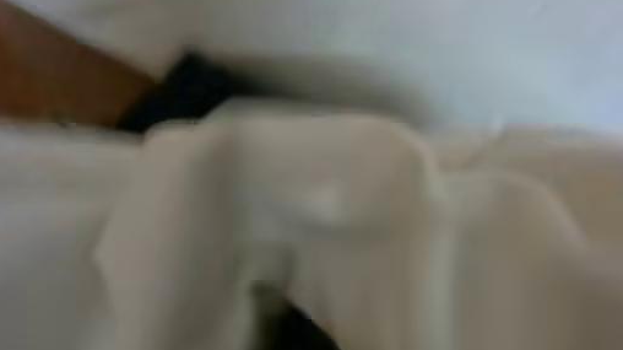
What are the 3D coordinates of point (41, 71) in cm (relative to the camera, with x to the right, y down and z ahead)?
(-14.9, -5.7, 22.0)

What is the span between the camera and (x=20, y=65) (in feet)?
0.72

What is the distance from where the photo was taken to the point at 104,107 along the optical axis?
20.7cm

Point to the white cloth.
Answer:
[324, 187]

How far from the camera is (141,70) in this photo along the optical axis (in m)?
0.22

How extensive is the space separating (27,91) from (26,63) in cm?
2.3

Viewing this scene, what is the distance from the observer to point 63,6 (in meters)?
0.22

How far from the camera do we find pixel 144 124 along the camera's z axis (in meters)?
0.17

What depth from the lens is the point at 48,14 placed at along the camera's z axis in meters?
0.23

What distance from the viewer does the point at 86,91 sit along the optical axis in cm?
21.3

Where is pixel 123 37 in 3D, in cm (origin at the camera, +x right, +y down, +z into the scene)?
(-9.7, -7.0, 20.6)

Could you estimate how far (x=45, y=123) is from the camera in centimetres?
20.0
